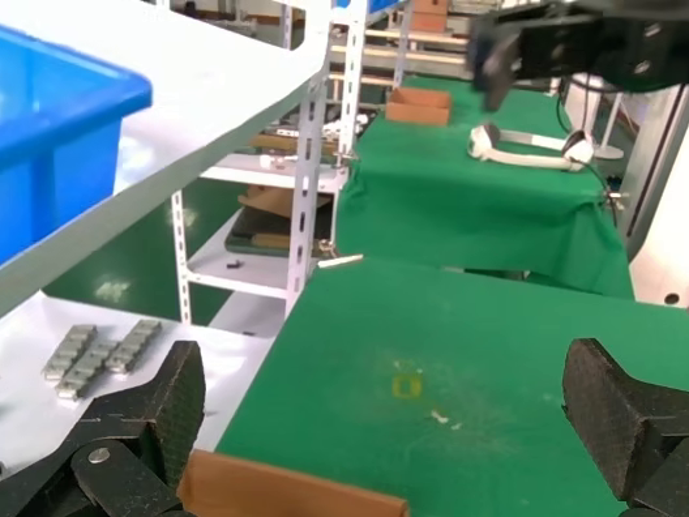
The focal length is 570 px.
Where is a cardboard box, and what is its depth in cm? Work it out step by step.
Location: (416, 105)
Endpoints: (388, 102), (449, 109)
Apparent span = sqrt((449 - 388)**2 + (109 - 102)**2) = 61 px
Real span ~ 18.1 cm
Distance = focal length * real span / apparent span = 570 * 18.1 / 61 = 169.1 cm
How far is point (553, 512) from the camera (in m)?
0.499
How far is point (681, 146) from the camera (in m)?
1.632
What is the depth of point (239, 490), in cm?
45.5
